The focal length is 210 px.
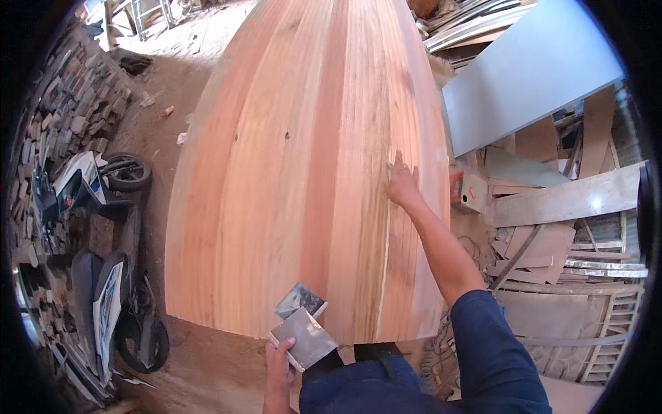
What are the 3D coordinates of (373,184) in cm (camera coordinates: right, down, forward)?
(12.1, -8.0, 57.0)

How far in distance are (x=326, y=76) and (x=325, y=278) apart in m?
0.62

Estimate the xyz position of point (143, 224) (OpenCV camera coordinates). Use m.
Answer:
(-1.191, 0.070, 0.968)

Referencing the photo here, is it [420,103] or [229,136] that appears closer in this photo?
[229,136]

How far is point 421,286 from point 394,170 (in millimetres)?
340

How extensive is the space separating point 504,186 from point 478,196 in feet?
1.69

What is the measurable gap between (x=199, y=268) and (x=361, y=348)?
62.8 centimetres

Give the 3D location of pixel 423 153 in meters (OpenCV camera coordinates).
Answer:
(0.291, -0.185, 0.592)

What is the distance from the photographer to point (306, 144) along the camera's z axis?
0.56 metres

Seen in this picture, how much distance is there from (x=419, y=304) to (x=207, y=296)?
60.4cm

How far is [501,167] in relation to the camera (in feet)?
4.22

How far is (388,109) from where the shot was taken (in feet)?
1.98

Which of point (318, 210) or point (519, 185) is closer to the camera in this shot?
point (318, 210)

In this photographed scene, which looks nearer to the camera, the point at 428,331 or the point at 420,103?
the point at 428,331

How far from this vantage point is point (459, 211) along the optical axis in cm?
120.2

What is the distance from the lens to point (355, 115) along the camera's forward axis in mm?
588

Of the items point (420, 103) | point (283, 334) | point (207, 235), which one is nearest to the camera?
point (283, 334)

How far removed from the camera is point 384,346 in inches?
23.70

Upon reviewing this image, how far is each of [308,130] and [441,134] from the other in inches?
17.33

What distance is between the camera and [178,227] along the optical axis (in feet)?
1.61

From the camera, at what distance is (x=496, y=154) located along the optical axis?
1298 mm

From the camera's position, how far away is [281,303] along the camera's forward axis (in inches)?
15.55

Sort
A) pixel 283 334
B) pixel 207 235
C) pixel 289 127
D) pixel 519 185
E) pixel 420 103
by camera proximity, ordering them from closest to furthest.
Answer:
pixel 283 334, pixel 207 235, pixel 289 127, pixel 420 103, pixel 519 185
